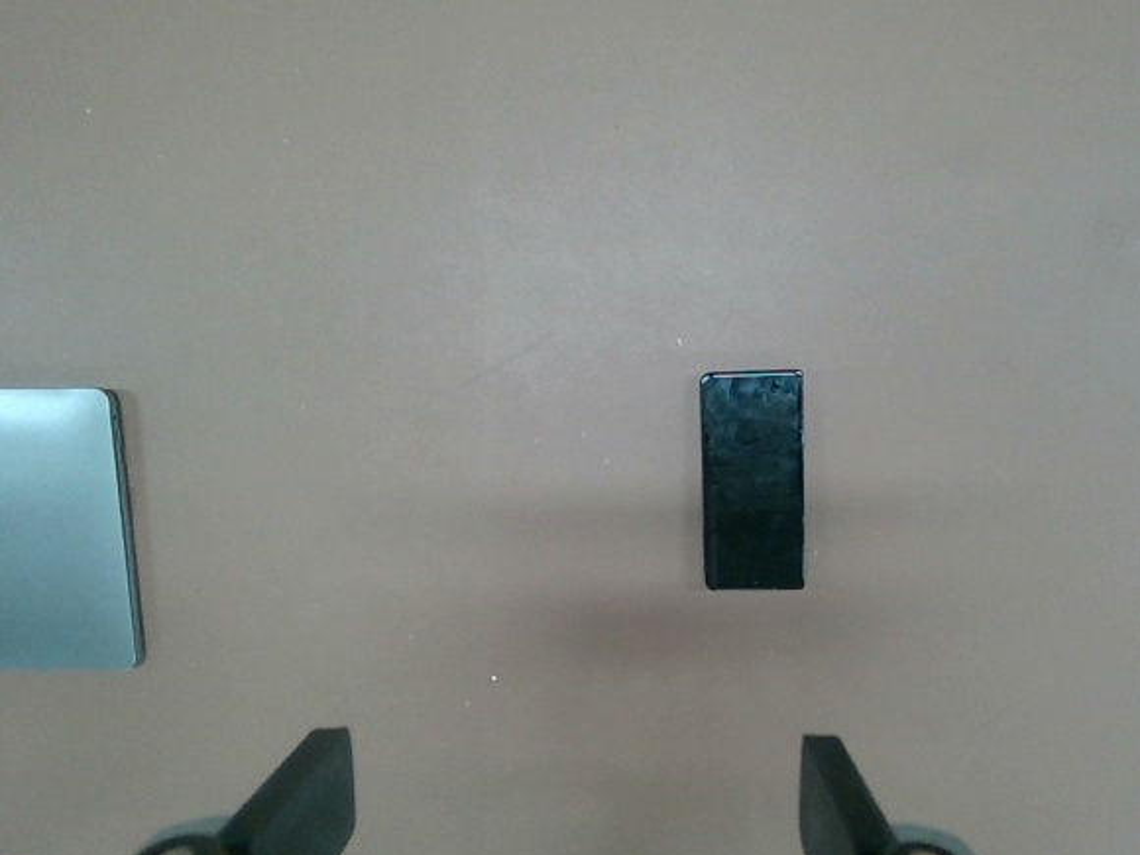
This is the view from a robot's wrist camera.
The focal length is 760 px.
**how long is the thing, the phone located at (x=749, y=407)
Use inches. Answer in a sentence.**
Measured end to end, the phone located at (x=749, y=407) is approximately 6.1 in.

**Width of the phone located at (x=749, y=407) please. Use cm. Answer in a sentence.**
Width-wise, the phone located at (x=749, y=407) comes in at 7.1 cm.

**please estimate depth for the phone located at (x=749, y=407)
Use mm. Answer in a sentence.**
The phone located at (x=749, y=407) appears at a camera distance of 532 mm.

